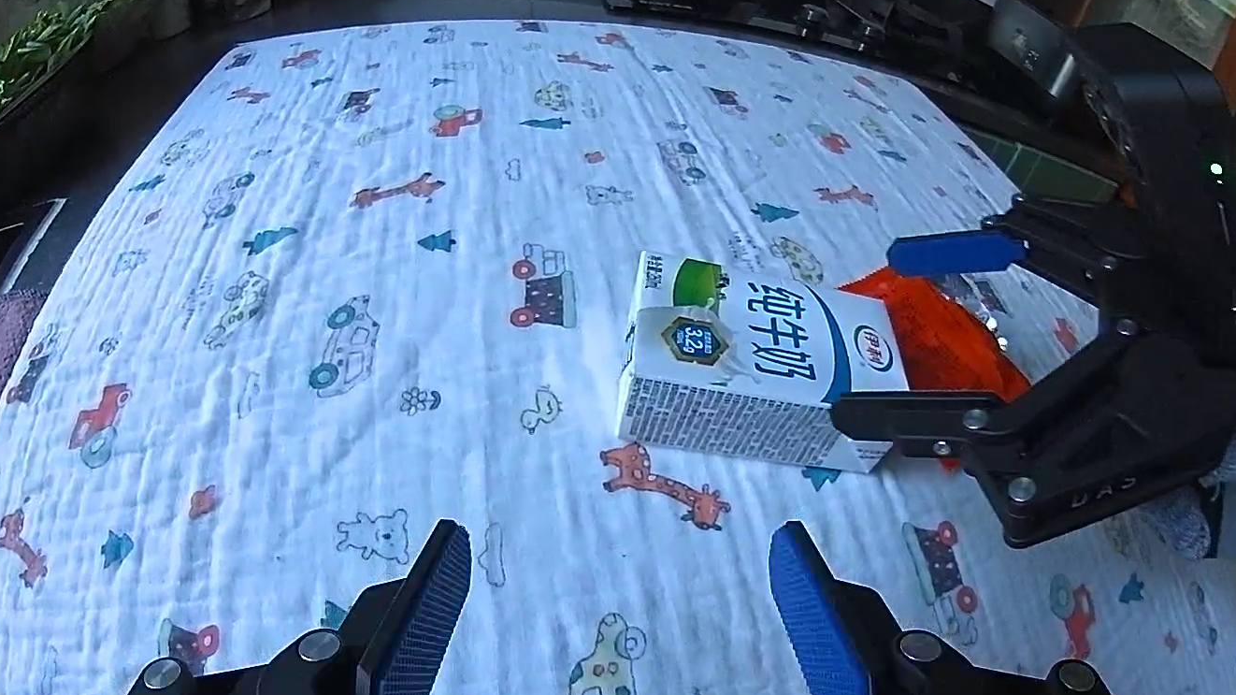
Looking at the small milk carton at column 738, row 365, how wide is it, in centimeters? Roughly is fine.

Probably around 7 cm.

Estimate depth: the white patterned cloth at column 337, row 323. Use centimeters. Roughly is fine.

Roughly 23 cm.

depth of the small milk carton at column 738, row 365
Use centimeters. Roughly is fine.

19 cm, roughly.

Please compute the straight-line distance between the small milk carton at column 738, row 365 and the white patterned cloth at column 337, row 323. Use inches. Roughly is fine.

The distance is about 7 in.

